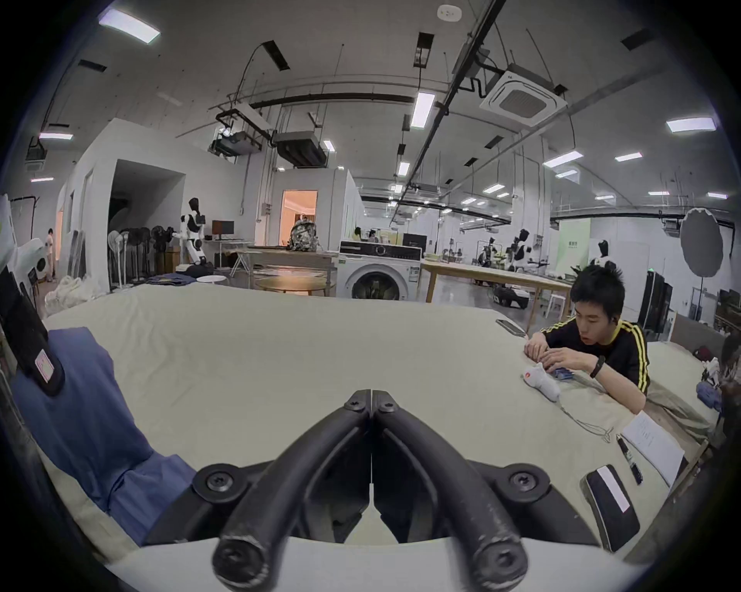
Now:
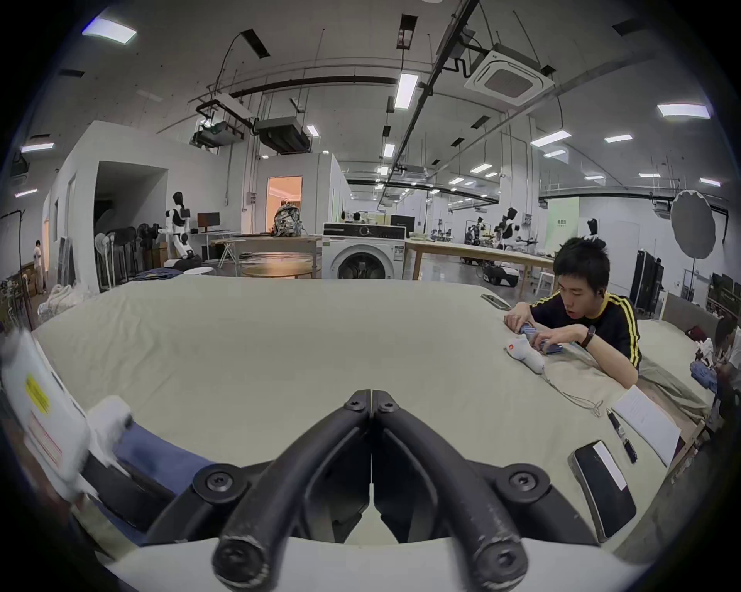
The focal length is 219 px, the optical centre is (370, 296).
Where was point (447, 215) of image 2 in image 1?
[458, 235]
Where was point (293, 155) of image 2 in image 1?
[309, 169]
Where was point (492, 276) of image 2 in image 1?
[502, 297]
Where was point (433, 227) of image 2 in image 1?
[444, 247]
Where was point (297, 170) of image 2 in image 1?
[313, 184]
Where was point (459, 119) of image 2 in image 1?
[473, 139]
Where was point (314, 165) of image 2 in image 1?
[330, 180]
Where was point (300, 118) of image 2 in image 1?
[317, 132]
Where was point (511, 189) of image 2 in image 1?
[523, 210]
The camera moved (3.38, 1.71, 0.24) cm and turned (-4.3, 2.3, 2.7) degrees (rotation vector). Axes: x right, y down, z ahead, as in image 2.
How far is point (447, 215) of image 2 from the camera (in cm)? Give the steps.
In image 1: (458, 235)
Lens distortion: small
Corrected for the turn = (458, 235) rotated by (4.3, -2.3, -2.7) degrees = (447, 214)
Shift in y = 214 - 215 = -1 px, too small to triangulate
Depth by eye ≈ 753.0 cm
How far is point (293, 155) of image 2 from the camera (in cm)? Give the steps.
In image 1: (309, 169)
Lens distortion: too large to triangulate
Depth by eye ≈ 548.0 cm
